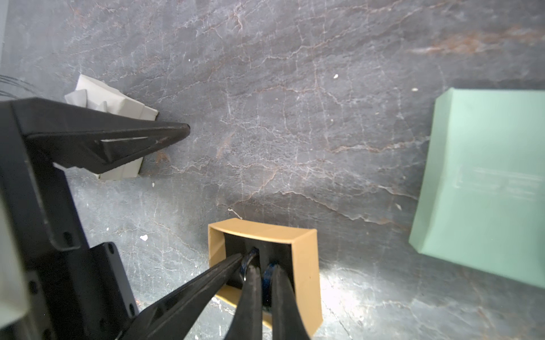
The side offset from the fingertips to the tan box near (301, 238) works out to 1.7 cm to the right.
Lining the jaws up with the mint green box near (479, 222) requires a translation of 10.0 cm to the right and 2.7 cm up.
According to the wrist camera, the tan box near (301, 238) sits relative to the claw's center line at 1.5 cm up.
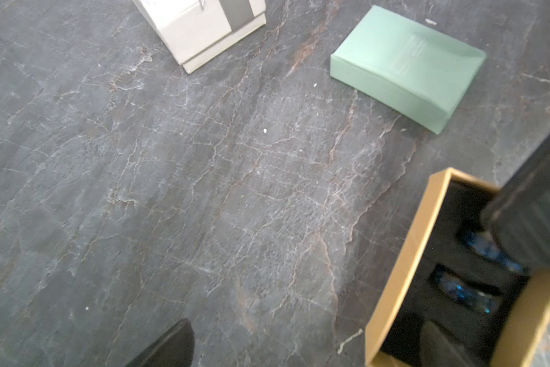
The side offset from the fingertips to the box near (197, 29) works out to 7.5 cm to the left.
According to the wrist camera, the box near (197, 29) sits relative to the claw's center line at 10.9 cm up.
